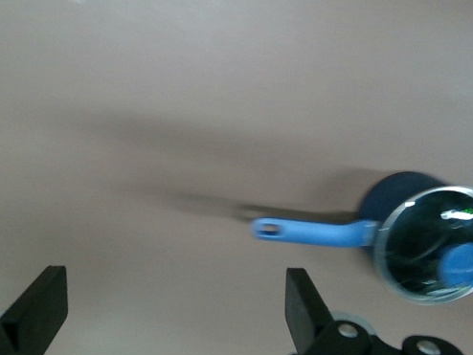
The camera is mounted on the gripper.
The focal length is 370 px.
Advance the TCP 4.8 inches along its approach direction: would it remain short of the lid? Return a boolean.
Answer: True
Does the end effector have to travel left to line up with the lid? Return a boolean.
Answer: False
